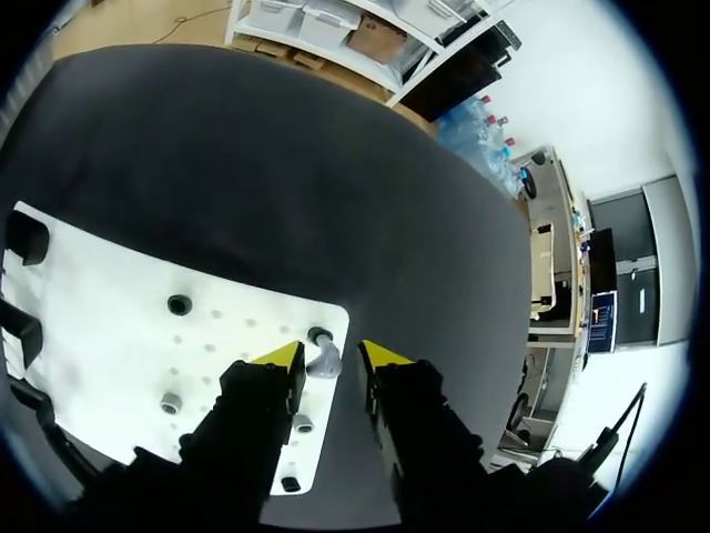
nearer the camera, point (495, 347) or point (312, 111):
Point (312, 111)
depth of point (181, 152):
4 inches
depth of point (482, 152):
43 inches
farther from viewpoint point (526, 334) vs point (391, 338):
Point (526, 334)
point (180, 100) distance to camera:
4 inches
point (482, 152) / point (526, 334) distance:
48 inches
